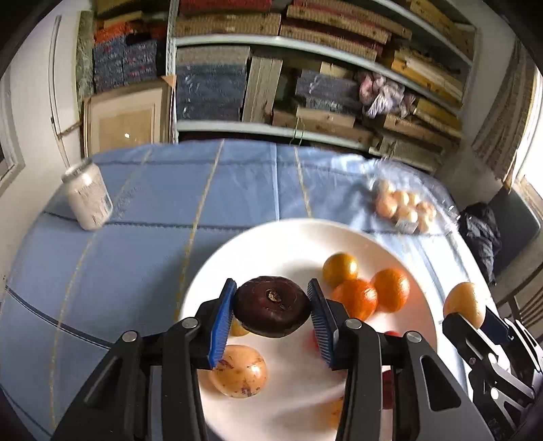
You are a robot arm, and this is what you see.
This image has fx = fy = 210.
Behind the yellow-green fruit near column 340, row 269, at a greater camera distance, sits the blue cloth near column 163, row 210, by 7.1cm.
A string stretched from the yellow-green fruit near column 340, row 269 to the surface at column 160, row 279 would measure 18.8cm.
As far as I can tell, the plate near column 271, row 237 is 22.3cm from the camera.
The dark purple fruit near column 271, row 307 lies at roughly 10.1cm from the camera.
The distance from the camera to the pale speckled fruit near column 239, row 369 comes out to 11.8cm.
